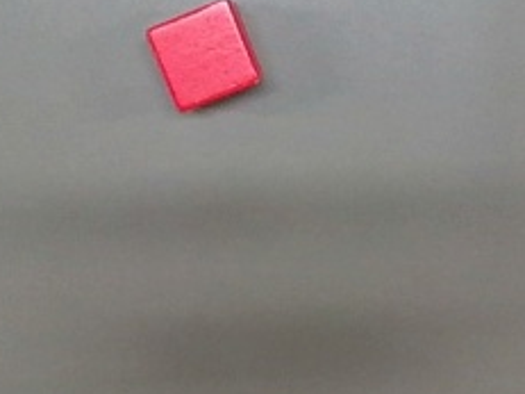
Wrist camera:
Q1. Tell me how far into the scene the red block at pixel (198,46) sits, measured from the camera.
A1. 48.4 centimeters.

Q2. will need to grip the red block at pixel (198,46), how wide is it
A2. 5.0 centimeters.

